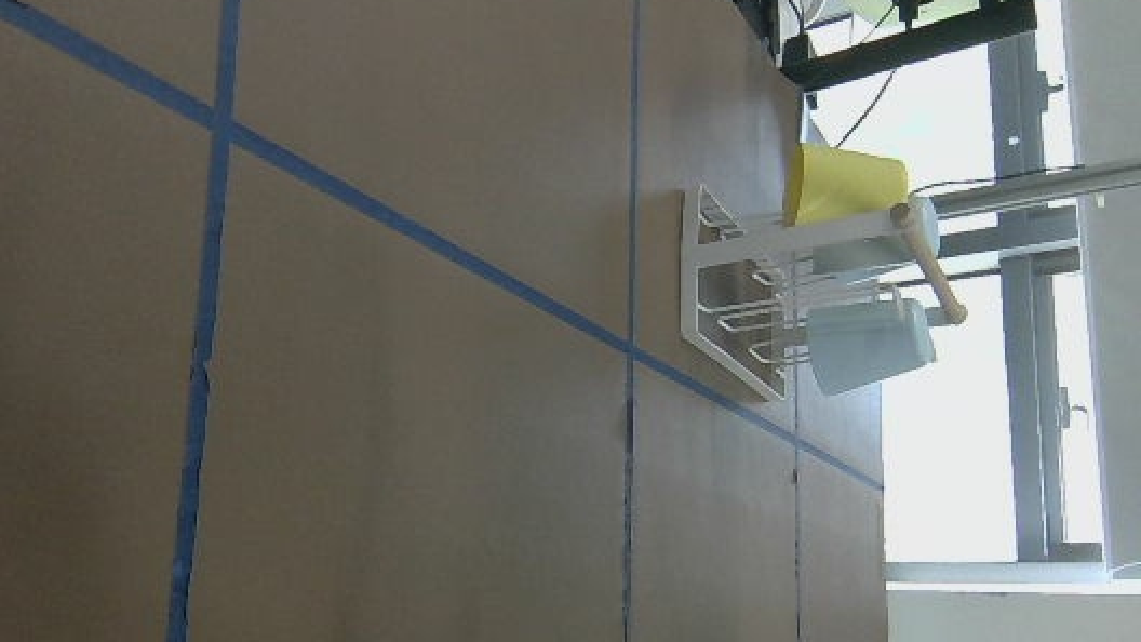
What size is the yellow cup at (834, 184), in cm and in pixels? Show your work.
Real size ≈ 8.9 cm
Edges: (787, 184), (908, 184)
Size in the image = 908 − 787 = 121 px
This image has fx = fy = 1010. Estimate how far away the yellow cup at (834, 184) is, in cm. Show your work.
Depth = focal length × real size / size in the image = 1010 × 8.9 / 121 = 74.3 cm
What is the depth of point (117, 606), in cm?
36.3
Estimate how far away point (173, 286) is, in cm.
39.2
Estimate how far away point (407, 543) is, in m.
0.504
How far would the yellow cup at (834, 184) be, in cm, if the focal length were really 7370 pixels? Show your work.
Depth = focal length × real size / size in the image = 7370 × 8.9 / 121 = 542.1 cm
